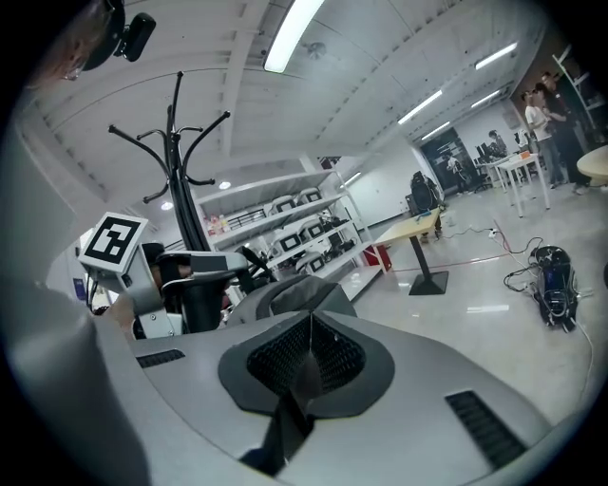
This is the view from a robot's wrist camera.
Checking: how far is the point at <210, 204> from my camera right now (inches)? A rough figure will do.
Somewhere near 50 inches.
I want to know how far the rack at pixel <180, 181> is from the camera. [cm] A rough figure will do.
Approximately 27 centimeters.
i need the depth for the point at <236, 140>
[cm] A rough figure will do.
About 179 centimeters.
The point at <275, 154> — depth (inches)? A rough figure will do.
I'd estimate 89 inches.
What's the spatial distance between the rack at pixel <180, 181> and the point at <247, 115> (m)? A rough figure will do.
Around 2.00 meters.
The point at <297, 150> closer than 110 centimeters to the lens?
no
